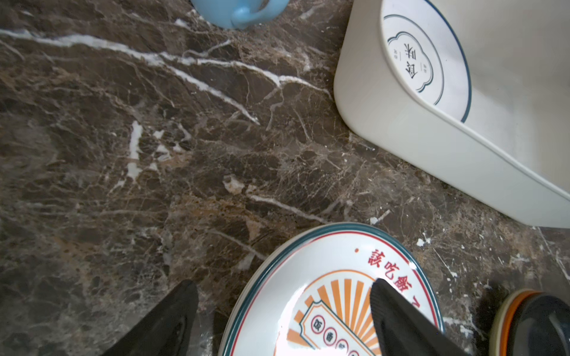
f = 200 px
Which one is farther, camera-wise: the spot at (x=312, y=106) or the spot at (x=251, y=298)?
The spot at (x=312, y=106), it's more distant.

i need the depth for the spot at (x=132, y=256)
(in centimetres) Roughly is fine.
Around 13 centimeters.

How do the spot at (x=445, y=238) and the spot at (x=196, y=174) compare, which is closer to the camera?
It looks like the spot at (x=196, y=174) is nearer.

